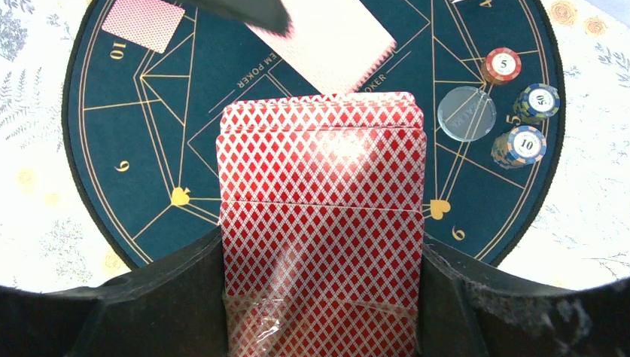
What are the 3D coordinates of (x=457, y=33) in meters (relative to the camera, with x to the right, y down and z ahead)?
(0.172, -0.174, 0.388)

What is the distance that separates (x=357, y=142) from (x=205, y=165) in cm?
31.4

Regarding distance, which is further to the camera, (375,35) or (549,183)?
(549,183)

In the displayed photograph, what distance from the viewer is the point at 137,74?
1.295ft

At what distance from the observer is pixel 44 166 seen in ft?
1.265

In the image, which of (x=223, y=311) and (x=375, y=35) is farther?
(x=375, y=35)

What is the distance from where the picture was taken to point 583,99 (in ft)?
1.227

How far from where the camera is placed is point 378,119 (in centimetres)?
9.2

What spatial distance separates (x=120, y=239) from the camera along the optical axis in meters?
0.365

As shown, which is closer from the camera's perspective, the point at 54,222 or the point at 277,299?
the point at 277,299

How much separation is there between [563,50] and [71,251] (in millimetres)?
623

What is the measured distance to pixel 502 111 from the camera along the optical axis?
372mm

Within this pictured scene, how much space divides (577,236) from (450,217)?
5.64 inches

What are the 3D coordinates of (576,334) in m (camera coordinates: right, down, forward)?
(0.035, 0.021, 0.042)

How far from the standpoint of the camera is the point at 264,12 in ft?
0.681

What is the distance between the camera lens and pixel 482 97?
0.370m

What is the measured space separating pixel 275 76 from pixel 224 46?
7.4 cm
